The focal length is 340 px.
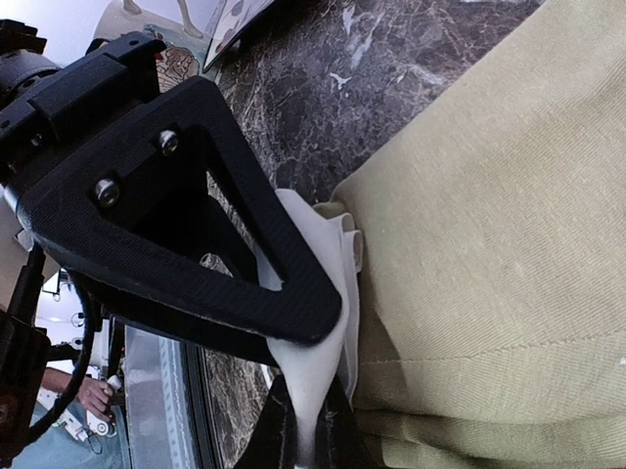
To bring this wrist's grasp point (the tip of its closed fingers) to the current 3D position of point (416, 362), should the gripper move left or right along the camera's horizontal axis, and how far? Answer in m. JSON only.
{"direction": "right", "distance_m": 0.027}

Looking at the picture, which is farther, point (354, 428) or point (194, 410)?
point (194, 410)

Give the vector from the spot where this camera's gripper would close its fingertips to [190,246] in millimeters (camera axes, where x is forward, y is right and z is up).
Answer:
(29, -44, 47)

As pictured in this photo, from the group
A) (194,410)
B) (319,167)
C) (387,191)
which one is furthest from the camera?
(194,410)

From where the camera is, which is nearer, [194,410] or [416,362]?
[416,362]

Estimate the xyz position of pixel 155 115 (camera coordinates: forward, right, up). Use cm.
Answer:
(8.2, -4.1, 3.3)

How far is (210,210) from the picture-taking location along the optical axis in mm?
128

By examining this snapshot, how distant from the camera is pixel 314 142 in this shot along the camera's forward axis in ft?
0.461

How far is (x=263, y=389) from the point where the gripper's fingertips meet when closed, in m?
0.055

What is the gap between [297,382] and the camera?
0.250 ft

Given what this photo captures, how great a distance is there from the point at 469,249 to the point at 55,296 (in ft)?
12.623

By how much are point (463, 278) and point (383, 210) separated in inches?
1.23

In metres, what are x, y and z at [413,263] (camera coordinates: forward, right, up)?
(0.080, 0.027, -0.007)

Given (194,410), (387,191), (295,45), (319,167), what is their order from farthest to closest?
(194,410)
(295,45)
(319,167)
(387,191)

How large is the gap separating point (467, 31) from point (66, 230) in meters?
0.122

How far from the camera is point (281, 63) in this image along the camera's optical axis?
0.186 metres

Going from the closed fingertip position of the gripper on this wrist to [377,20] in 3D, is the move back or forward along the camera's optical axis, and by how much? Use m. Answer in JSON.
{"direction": "forward", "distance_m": 0.023}

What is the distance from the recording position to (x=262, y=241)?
87mm

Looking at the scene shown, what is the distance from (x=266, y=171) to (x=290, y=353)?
114 millimetres

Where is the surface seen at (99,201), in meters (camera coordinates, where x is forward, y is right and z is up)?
(0.072, -0.050, 0.008)

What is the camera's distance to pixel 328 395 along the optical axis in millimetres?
82

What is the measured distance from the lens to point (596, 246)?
0.138 ft

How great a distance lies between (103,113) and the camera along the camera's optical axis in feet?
0.277

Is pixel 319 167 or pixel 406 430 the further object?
pixel 319 167

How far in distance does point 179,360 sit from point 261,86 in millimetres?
222

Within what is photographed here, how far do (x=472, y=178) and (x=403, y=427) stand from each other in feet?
0.208

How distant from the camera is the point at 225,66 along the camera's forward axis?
30.0cm
